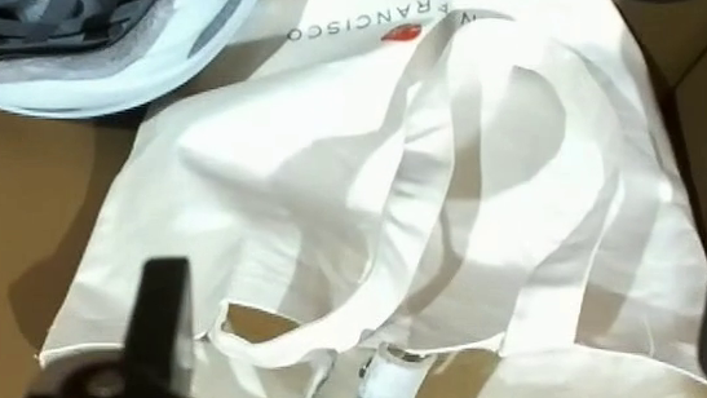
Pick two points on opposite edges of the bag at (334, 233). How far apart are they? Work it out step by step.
True size ≈ 36.1 cm
Edges: (92, 237), (693, 229)
Size in pixels = sqrt((693 - 92)^2 + (237 - 229)^2) = 601 px
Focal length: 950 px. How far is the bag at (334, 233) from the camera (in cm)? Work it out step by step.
Distance from the camera = focal length * true size / size in pixels = 950 * 36.1 / 601 = 57.1 cm
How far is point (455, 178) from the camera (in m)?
0.572
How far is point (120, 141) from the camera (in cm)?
68.2
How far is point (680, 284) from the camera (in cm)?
53.0
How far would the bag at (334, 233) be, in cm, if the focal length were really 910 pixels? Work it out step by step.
Distance from the camera = focal length * true size / size in pixels = 910 * 36.1 / 601 = 54.7 cm
